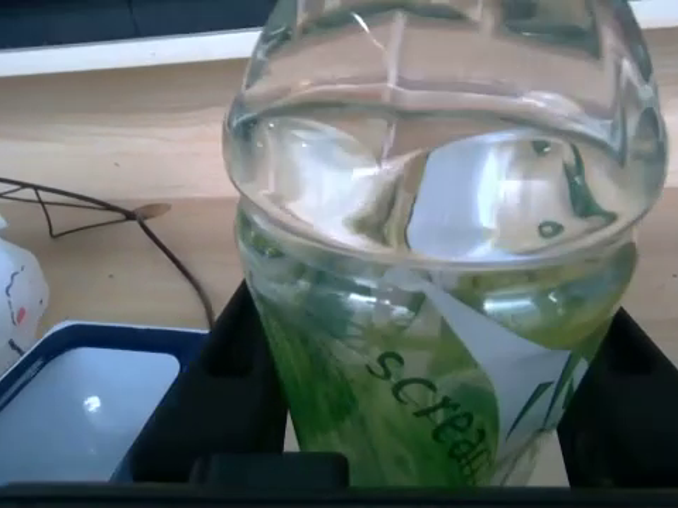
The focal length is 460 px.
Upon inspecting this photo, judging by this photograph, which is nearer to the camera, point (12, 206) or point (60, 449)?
point (60, 449)

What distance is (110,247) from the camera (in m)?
0.486

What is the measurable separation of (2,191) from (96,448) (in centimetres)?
47.7

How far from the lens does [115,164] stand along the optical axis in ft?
1.635

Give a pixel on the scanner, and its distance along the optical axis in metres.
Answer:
(57, 422), 0.192 metres

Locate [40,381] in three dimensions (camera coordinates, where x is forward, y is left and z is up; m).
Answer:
(0.207, 0.126, -0.055)

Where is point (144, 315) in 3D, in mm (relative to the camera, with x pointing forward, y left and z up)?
(384, 154, -49)

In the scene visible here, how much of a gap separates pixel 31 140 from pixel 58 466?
437 mm

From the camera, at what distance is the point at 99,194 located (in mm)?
519

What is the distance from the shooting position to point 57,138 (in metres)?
0.500

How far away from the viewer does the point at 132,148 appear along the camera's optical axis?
487 mm

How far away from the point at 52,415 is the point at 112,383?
2.3 centimetres

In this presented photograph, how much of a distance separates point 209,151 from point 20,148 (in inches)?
8.18

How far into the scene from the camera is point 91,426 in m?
0.191

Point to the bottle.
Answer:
[445, 268]

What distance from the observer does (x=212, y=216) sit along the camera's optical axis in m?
0.493

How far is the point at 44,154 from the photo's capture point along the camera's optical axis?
0.510 m

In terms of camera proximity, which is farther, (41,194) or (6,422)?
(41,194)
